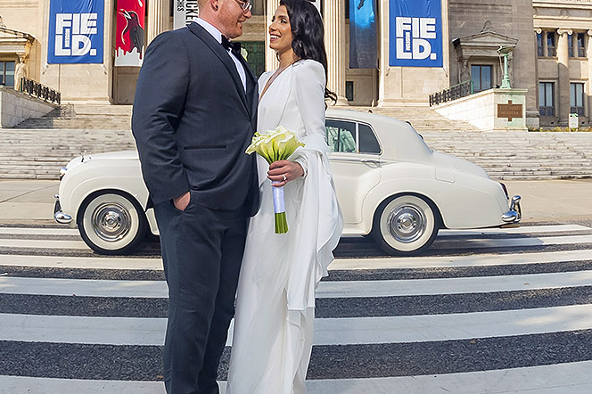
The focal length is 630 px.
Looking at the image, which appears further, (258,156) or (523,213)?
(523,213)

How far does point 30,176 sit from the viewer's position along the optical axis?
17314 millimetres

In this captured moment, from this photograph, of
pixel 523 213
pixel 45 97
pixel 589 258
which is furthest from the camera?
pixel 45 97

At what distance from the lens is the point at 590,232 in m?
9.14

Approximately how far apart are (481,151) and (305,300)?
20314mm

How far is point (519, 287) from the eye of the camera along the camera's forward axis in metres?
5.88

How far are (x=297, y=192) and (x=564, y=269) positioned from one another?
4.59 meters

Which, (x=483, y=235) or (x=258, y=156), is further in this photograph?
(x=483, y=235)

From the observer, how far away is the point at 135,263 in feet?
21.2

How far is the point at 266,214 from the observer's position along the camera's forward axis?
2.94 metres

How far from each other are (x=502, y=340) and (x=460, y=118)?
28941 millimetres

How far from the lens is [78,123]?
29.1 metres

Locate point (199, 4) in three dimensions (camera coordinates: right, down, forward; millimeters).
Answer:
(-474, -938, 2926)

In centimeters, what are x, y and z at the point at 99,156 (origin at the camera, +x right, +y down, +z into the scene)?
(-237, -50, 733)

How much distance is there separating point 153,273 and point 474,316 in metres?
2.85

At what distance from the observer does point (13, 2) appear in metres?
39.0

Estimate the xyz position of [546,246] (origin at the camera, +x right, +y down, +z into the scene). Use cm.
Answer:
(294, 53, 804)

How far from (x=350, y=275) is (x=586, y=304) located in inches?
76.0

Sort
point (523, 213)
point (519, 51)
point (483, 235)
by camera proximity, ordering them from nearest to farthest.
point (483, 235)
point (523, 213)
point (519, 51)

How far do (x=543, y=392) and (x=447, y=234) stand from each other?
215 inches

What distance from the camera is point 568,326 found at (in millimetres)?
4724

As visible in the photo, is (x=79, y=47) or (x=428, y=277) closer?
(x=428, y=277)

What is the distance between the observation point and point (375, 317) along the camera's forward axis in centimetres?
478
